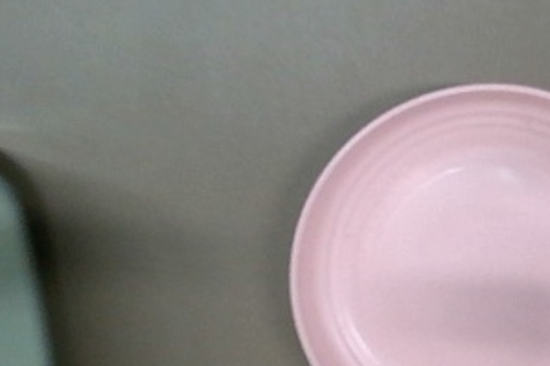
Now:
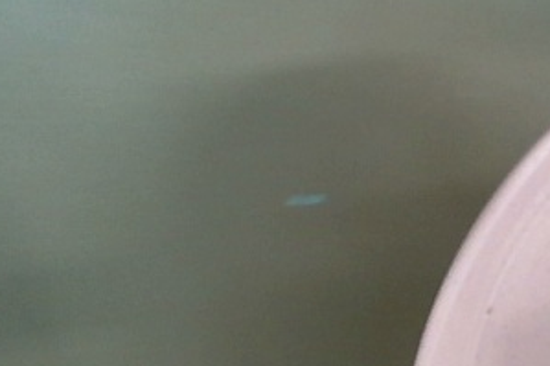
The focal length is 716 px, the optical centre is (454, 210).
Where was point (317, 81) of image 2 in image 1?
out of view
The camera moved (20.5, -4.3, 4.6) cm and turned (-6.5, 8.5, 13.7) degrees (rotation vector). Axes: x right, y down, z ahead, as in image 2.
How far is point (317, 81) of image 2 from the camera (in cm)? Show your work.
In image 1: out of view, so can't triangulate
Depth by eye ≈ 33.4 cm
